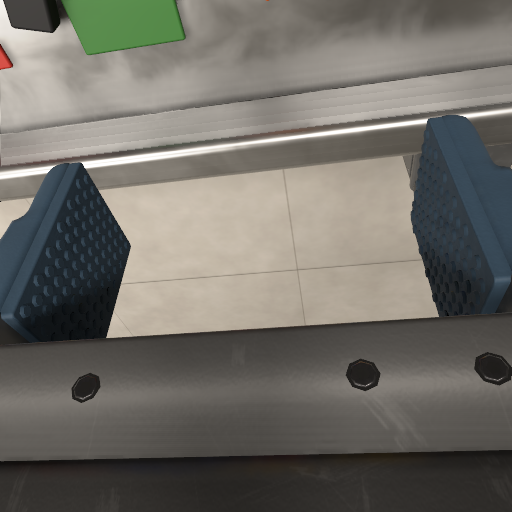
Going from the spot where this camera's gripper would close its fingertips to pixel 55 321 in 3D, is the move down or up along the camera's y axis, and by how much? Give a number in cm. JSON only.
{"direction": "down", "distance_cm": 3.6}

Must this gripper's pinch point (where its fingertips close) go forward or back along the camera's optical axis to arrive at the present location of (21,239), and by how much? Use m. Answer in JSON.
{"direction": "back", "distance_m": 0.027}

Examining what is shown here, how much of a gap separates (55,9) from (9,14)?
3.4cm

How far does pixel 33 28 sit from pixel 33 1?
0.069 ft

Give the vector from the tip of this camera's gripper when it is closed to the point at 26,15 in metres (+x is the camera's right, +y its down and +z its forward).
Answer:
(-0.178, -0.167, 0.199)

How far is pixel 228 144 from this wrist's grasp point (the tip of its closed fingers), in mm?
245

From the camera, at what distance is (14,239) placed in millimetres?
103

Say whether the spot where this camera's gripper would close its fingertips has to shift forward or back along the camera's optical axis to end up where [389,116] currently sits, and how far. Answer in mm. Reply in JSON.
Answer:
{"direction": "forward", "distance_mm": 215}

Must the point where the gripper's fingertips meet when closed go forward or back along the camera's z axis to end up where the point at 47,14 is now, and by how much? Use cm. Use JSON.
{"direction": "forward", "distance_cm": 19.9}

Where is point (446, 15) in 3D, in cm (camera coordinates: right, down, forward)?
(15.3, -19.4, 34.2)

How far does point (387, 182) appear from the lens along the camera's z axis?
1.382m

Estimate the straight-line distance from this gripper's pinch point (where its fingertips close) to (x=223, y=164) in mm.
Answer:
254

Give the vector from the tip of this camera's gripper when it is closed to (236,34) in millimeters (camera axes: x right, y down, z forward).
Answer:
(-16, -166, 227)

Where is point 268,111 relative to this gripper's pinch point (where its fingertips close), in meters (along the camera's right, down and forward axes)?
(0.011, -0.109, 0.248)

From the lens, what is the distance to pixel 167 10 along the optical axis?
338mm

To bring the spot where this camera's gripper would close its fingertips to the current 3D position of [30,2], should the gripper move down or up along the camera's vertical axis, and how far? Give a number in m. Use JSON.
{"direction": "up", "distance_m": 0.173}

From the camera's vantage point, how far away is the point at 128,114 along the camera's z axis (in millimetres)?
417

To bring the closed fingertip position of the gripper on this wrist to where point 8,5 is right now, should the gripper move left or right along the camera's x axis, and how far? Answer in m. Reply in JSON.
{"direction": "left", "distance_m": 0.189}

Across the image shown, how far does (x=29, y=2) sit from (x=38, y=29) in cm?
2.0

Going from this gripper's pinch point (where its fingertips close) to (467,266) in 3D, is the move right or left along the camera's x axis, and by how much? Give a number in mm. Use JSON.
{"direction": "right", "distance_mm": 45}
